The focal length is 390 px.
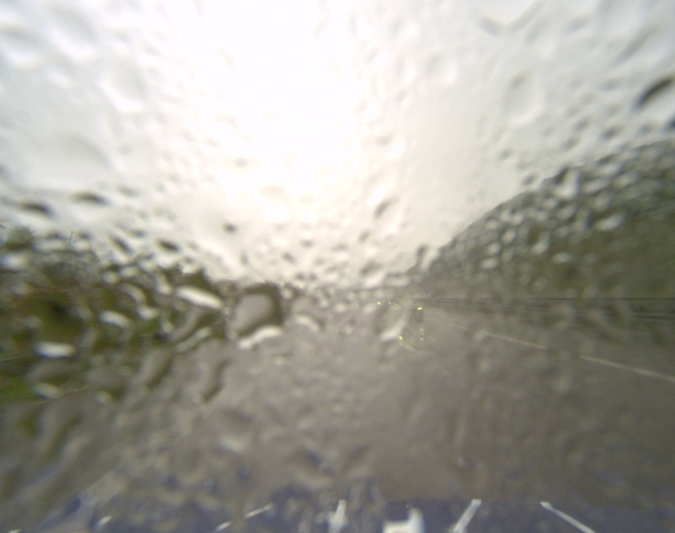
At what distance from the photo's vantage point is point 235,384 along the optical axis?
25.7 feet

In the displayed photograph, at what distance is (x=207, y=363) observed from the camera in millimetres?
10784

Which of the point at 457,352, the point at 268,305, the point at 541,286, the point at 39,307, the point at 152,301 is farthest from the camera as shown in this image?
the point at 541,286

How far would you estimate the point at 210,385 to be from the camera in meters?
7.82

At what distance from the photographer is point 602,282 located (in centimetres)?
5283

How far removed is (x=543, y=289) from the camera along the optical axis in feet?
231

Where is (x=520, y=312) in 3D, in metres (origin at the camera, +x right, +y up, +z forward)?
(11.21, -2.91, 23.76)

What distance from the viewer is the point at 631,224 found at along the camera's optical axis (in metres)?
76.0

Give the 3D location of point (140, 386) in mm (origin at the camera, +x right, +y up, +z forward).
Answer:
(-4043, -2506, 7957)

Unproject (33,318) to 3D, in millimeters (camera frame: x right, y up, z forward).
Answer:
(-10342, -1827, 13467)

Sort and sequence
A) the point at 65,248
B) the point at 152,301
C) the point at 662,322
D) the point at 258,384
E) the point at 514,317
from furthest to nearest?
the point at 514,317, the point at 152,301, the point at 65,248, the point at 662,322, the point at 258,384

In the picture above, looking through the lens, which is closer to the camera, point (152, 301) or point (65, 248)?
point (65, 248)

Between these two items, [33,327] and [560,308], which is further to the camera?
[560,308]

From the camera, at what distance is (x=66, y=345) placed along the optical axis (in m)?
12.9

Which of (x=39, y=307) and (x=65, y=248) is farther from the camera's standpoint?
(x=65, y=248)

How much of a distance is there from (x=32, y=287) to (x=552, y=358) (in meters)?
18.8

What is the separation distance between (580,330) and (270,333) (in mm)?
14603

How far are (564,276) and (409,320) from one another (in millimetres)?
57716

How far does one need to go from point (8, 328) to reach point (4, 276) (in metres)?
5.01

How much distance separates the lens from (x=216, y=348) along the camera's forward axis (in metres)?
14.4

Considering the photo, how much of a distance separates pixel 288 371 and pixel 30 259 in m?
15.8

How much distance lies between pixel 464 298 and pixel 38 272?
37.1 meters

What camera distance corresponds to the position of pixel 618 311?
1745 centimetres
